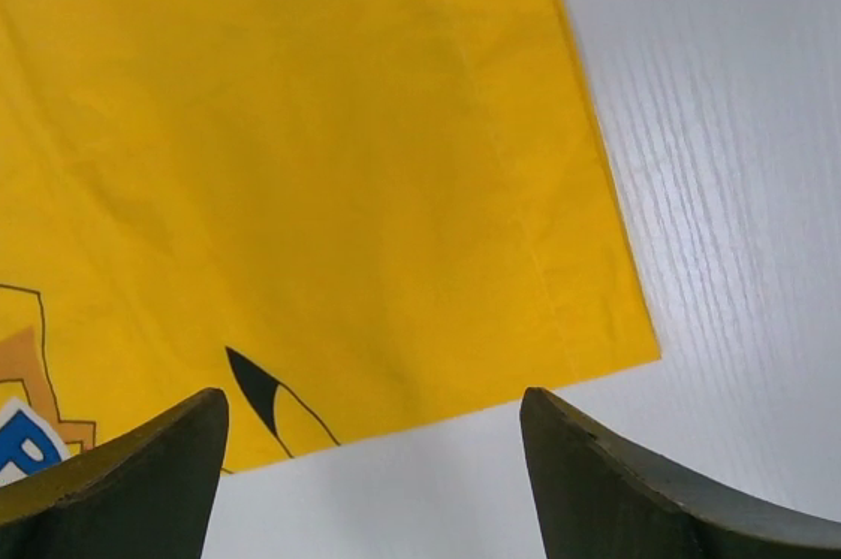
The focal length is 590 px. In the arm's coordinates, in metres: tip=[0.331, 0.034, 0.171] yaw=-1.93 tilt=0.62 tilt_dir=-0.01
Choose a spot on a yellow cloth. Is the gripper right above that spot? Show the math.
Yellow cloth: at (283, 178)
Going straight down, the gripper lands at: (449, 270)
Offset right in the image: about -0.085 m
Offset up in the image: about 0.043 m
Image right, in the arm's axes = (cos(yaw), sin(yaw)) = (cos(-1.93), sin(-1.93)) = (-0.352, -0.936)
Image up, in the arm's axes = (-sin(yaw), cos(yaw)) = (0.936, -0.352)
Move = offset right * image right + offset up * image up = -0.085 * (-0.352, -0.936) + 0.043 * (0.936, -0.352) = (0.070, 0.064) m
Goal = tip + move = (0.331, 0.034) + (0.070, 0.064) = (0.401, 0.098) m
Length of the move = sqrt(0.070^2 + 0.064^2) = 0.095 m
Lined up (within 0.02 m)? 0.095 >= 0.02, so no
